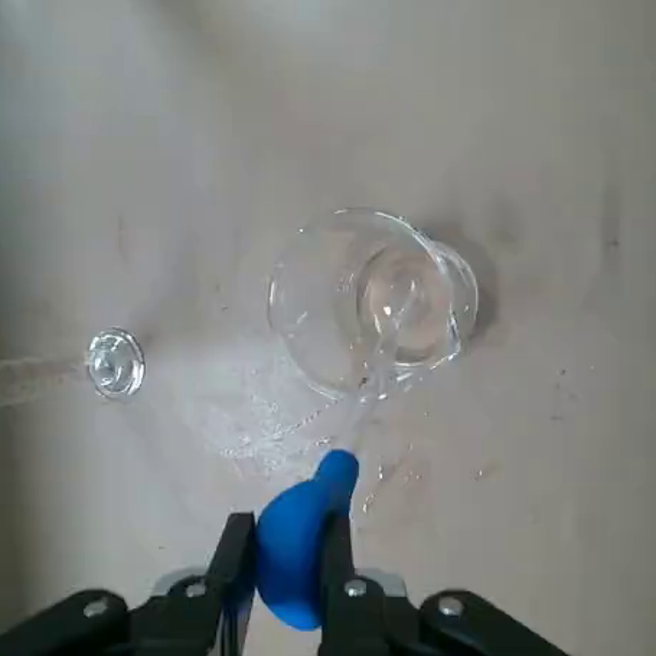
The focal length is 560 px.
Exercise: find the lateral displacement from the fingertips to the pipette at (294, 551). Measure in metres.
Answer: 0.002 m to the right
